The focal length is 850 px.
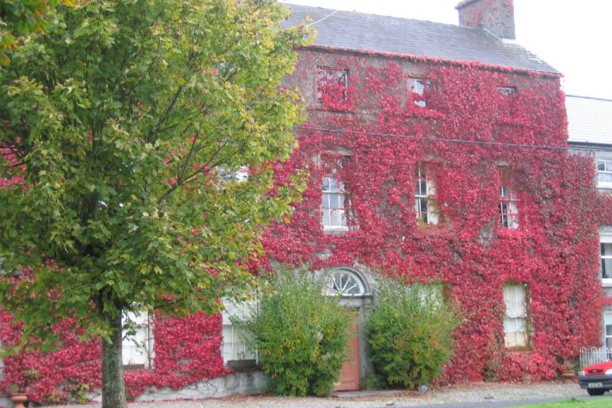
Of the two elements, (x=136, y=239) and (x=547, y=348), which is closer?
(x=136, y=239)

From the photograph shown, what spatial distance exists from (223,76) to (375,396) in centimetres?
1172

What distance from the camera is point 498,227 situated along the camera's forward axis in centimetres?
2605

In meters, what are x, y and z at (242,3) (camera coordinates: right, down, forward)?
(-0.99, -3.14, 13.35)

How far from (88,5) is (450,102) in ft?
54.0

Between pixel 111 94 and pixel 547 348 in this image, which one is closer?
pixel 111 94

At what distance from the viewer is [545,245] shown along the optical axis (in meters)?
26.7

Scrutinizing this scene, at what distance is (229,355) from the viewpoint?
22.1 metres

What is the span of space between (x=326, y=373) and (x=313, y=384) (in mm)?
453

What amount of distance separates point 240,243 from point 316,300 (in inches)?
373

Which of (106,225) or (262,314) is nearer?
(106,225)

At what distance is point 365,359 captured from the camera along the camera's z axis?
2370 cm

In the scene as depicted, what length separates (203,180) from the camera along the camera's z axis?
13023mm

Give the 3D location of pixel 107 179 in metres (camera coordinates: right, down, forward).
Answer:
(-2.72, -0.33, 11.66)

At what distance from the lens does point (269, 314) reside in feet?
70.7

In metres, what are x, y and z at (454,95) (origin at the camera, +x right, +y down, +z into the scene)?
(4.54, -3.33, 26.08)

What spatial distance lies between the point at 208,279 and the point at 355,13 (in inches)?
720

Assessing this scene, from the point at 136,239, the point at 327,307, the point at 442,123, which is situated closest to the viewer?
the point at 136,239

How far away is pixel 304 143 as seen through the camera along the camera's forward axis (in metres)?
23.8

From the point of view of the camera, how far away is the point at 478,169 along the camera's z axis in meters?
26.1

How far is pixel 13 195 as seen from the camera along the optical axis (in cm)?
1141

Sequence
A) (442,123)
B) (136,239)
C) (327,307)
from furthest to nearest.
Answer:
1. (442,123)
2. (327,307)
3. (136,239)

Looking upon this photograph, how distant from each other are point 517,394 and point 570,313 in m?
5.33
